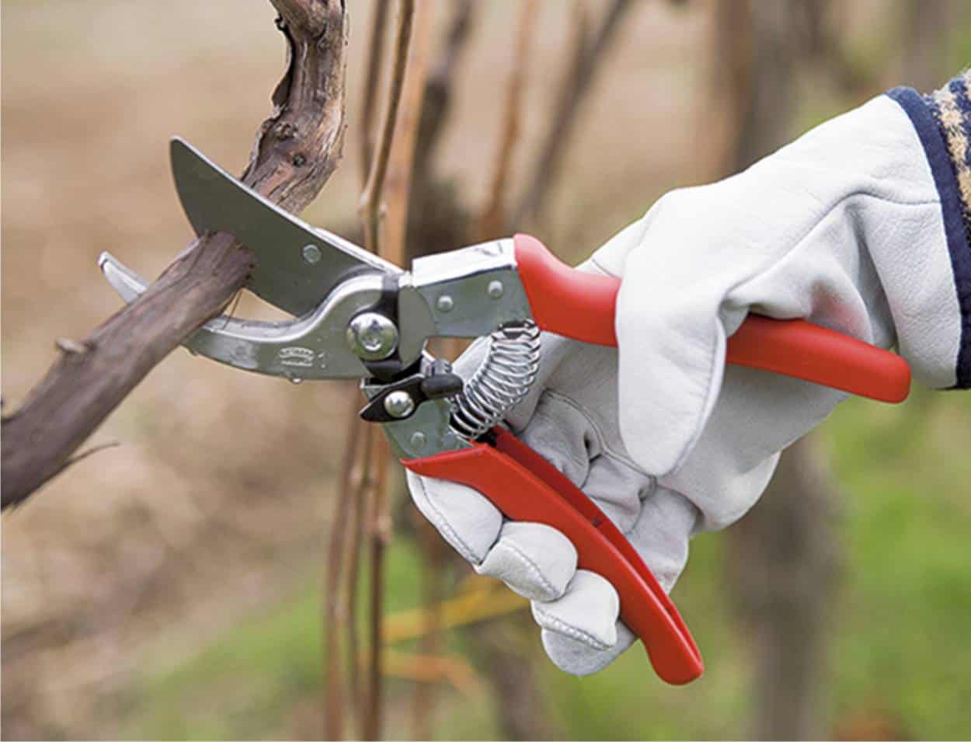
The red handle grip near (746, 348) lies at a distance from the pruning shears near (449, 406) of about 8.1 centimeters.
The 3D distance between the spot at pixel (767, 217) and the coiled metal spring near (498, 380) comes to 8.2 centimeters.
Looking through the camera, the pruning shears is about 44.1 centimeters away.
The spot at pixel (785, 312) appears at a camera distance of 42.1 centimeters.
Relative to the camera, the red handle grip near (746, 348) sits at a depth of 42.6 centimeters.
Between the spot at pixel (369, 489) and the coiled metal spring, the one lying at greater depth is the spot at pixel (369, 489).
